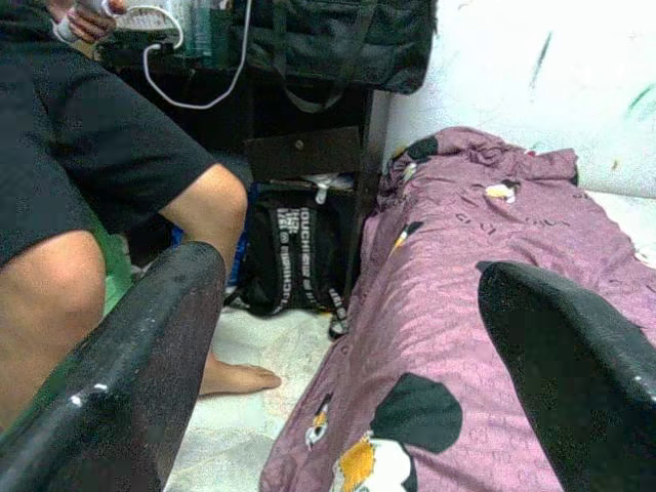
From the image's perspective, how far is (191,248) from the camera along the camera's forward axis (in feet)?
0.301

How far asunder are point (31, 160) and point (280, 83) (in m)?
0.541

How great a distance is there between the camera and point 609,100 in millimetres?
1137

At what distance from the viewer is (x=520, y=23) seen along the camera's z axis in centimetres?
111.0

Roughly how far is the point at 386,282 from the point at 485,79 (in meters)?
0.786

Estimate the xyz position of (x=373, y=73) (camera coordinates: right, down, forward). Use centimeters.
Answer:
(9.1, -36.7, 87.7)

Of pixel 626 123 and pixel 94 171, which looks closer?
pixel 94 171

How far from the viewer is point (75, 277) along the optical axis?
1.479 feet

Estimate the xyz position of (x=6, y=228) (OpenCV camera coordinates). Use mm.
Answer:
(-350, -19, 443)

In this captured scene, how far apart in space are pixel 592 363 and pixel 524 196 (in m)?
1.011

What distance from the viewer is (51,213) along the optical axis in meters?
0.477

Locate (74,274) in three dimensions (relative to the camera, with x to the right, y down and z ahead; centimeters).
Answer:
(-28.2, 3.1, 45.2)

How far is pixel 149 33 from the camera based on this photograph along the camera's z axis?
3.509ft

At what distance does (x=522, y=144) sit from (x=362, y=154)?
55.6 cm

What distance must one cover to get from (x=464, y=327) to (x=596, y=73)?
3.281 feet

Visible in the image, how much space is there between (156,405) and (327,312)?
1154 mm

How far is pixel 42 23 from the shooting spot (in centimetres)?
62.4

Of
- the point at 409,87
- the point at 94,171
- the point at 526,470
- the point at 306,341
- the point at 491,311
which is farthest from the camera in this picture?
the point at 306,341

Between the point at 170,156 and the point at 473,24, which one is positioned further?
the point at 473,24

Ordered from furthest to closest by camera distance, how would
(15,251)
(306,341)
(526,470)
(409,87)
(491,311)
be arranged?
1. (306,341)
2. (409,87)
3. (15,251)
4. (526,470)
5. (491,311)

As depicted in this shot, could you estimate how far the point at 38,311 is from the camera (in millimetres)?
439

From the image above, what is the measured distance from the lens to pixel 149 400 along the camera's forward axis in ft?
0.203

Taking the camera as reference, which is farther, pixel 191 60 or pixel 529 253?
pixel 191 60
